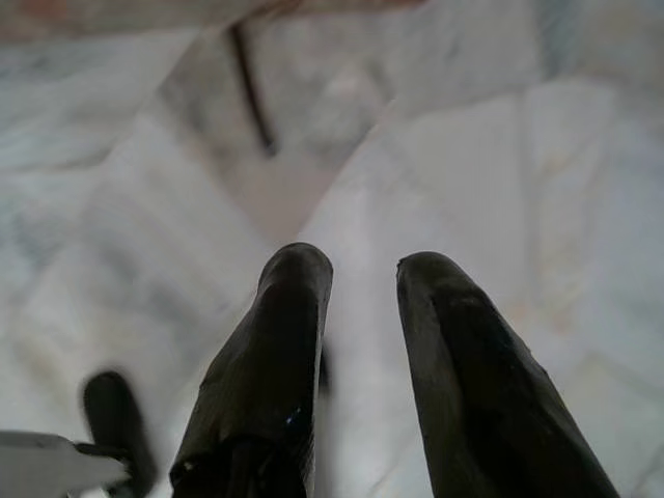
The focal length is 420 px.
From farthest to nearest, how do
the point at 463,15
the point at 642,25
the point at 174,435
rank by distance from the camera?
the point at 642,25 → the point at 463,15 → the point at 174,435

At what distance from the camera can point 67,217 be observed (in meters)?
0.646

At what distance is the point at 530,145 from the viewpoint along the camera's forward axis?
72.4 centimetres

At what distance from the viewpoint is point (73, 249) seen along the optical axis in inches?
25.21

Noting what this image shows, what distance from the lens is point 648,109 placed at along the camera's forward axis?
0.816 metres

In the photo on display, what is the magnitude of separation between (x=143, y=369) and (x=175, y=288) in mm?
131

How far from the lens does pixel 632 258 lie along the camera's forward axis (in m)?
0.703

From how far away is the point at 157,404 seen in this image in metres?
0.633

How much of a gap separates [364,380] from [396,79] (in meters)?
0.477

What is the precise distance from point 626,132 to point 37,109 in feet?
3.538

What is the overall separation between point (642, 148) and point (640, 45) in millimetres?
221

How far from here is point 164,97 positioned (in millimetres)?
670

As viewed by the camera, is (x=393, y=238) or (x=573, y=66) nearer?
(x=393, y=238)

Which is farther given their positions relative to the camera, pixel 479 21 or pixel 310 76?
pixel 479 21

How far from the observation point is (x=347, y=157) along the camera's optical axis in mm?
653

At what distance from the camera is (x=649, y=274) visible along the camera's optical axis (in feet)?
2.296

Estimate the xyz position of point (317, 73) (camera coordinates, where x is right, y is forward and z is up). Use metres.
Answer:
(-0.014, 0.657, 0.272)

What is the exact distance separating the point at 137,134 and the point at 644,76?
3.159 feet

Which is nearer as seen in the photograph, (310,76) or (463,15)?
(310,76)

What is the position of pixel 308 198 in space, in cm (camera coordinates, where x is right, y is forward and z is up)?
(-2.9, 65.0, 7.3)

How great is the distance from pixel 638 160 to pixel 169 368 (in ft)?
2.994

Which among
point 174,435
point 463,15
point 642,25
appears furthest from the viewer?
point 642,25

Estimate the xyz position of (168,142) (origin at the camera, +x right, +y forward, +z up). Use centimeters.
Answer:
(-24.8, 65.4, 16.1)
